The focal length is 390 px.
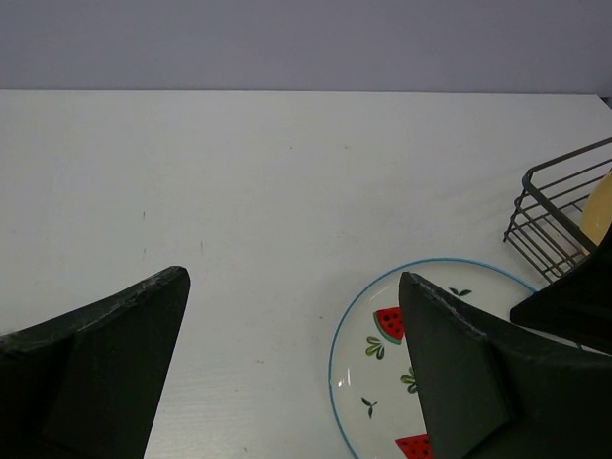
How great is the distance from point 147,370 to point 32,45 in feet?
2.133

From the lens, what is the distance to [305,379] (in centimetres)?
36.7

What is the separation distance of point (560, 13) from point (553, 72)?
111mm

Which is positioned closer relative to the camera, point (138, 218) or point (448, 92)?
point (138, 218)

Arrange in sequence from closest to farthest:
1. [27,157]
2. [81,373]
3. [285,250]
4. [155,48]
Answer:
[81,373]
[285,250]
[27,157]
[155,48]

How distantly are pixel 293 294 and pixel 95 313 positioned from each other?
0.332 m

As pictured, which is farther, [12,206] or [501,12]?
[501,12]

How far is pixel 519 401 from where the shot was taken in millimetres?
64

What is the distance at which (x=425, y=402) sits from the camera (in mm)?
114

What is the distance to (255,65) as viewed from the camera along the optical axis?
626 mm

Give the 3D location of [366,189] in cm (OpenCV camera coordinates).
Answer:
(8.2, -5.4, 52.9)

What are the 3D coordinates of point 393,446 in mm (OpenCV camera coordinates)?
(76, 188, 332)

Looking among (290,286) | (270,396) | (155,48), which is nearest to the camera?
(270,396)

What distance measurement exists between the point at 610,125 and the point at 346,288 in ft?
1.984

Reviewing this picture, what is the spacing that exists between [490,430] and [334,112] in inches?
23.75

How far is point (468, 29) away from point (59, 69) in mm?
642

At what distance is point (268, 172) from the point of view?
1.756ft

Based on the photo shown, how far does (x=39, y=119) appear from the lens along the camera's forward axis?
22.30 inches

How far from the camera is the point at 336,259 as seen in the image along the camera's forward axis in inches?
17.92

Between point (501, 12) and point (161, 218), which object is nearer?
point (161, 218)

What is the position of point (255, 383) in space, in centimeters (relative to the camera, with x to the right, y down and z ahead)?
(-4.7, 14.4, 36.1)

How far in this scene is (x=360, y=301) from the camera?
0.416m

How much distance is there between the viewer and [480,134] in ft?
2.068
